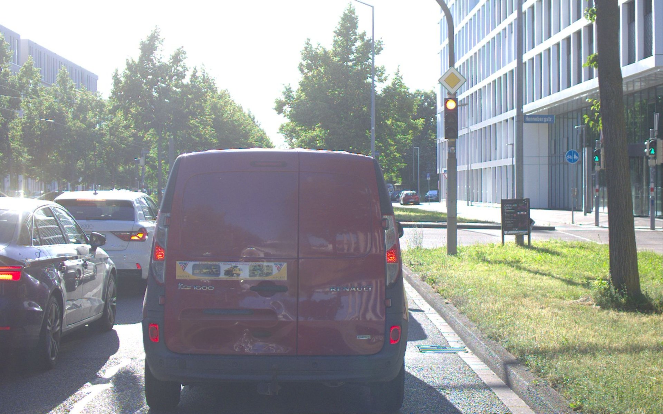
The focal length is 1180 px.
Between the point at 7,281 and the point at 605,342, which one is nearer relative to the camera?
the point at 7,281

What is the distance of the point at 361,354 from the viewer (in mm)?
7465

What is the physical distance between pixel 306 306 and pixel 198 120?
203 feet

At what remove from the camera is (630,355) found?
990cm

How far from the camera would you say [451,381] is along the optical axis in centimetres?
968

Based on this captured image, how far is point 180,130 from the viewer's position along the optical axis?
71.0 meters

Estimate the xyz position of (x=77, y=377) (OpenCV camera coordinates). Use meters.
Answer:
(-2.00, 1.38, 9.41)

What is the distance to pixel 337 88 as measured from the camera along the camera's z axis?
6621 centimetres

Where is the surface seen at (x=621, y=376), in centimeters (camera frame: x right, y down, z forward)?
(217, 128, 878)

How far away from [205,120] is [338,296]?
62.8m

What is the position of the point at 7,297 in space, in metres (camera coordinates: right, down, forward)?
(-2.45, 0.71, 8.99)

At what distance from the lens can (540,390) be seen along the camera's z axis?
27.8 ft

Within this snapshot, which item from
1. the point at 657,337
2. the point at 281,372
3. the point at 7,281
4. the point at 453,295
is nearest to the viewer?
the point at 281,372

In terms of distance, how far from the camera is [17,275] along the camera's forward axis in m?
9.11

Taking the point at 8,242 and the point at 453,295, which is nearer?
the point at 8,242

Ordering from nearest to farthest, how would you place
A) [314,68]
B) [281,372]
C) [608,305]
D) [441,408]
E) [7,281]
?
[281,372], [441,408], [7,281], [608,305], [314,68]

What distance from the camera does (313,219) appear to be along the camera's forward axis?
24.6 feet

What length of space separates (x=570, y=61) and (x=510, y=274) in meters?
51.5

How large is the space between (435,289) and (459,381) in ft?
23.4

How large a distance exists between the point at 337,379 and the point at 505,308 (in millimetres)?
6338

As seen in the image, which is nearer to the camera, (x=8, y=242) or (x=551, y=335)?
(x=8, y=242)

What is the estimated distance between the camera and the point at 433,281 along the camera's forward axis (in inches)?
704

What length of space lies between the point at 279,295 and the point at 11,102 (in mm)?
64551
